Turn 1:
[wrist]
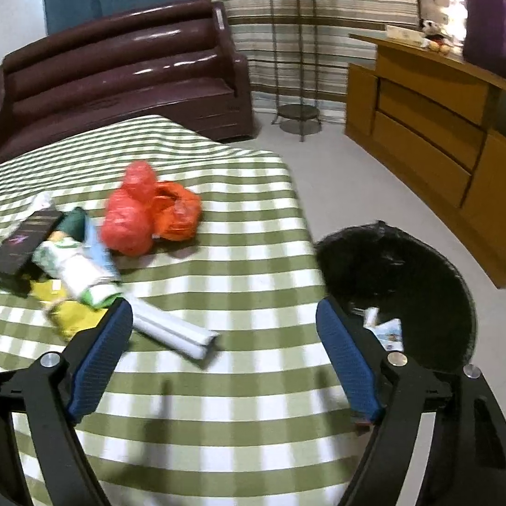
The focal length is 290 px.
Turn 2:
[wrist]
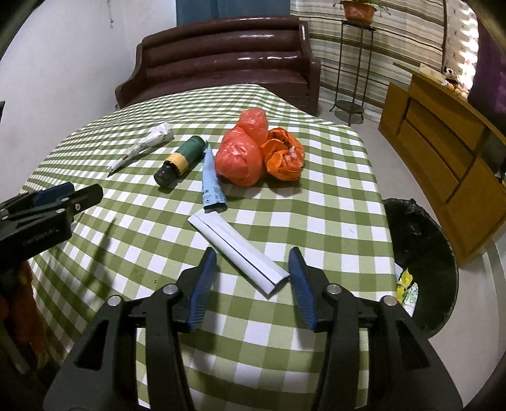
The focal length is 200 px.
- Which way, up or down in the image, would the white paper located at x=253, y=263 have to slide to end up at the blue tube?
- up
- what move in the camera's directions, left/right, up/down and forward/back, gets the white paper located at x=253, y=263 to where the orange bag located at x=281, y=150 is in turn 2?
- right: 2.5 cm / up: 8.5 cm / forward: 4.7 cm
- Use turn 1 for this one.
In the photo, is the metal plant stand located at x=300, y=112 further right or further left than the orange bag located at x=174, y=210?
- right
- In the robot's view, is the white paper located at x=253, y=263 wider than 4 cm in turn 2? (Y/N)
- N
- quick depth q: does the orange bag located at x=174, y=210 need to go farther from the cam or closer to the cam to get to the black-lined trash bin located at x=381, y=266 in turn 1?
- farther
